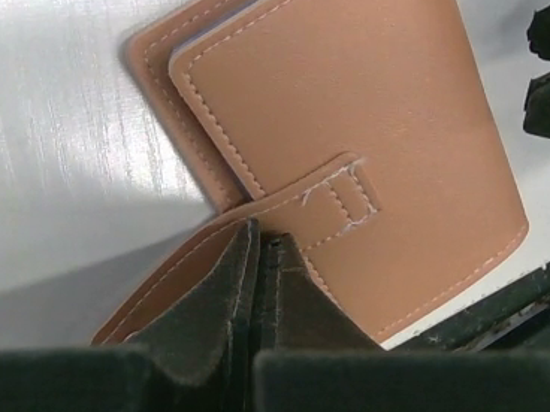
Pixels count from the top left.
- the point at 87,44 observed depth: 0.124 metres.
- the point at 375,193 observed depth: 0.149 metres.
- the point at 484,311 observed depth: 0.237 metres.
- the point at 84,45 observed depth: 0.123 metres.
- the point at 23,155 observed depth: 0.122 metres.
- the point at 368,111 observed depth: 0.140 metres.
